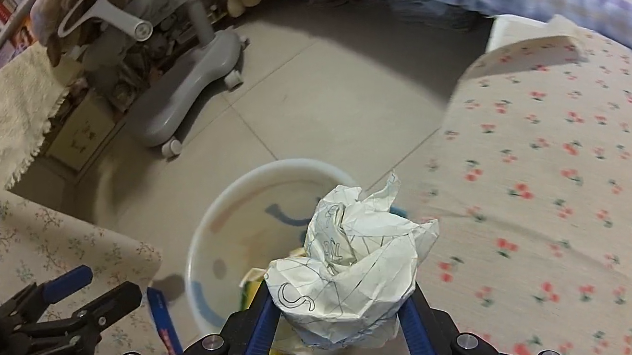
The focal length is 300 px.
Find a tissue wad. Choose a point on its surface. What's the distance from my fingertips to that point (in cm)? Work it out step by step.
Where the fingertips would meet: pixel (341, 292), depth: about 12.9 cm
Tissue wad: pixel (343, 294), depth: about 10.4 cm
Forward = object depth - fingertip depth = 10.4 - 12.9 = -2.5 cm
Right of the fingertips: about 0.0 cm
Down from the fingertips: about -0.7 cm
Straight-line distance = sqrt(forward^2 + right^2 + down^2) = sqrt((-2.5)^2 + 0.0^2 + (-0.7)^2) = 2.6 cm
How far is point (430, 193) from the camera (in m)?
0.214
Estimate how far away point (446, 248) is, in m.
0.189
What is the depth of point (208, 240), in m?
0.272
